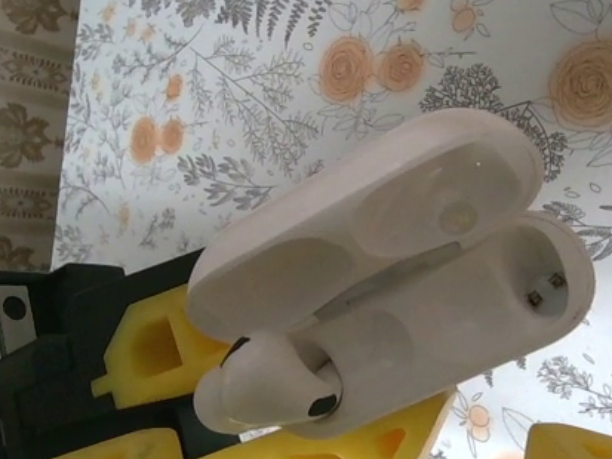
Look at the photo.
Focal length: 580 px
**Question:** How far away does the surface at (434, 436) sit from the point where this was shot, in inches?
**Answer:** Approximately 4.3 inches.

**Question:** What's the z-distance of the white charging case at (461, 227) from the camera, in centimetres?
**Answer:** Approximately 8.8 centimetres.

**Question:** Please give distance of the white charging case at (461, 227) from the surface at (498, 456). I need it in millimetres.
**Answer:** Approximately 223 millimetres.

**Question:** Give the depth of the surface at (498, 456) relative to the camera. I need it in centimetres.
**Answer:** Approximately 26.9 centimetres.

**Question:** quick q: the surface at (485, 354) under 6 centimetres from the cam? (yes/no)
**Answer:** No.

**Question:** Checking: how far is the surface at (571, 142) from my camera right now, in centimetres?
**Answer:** Approximately 25.4 centimetres.

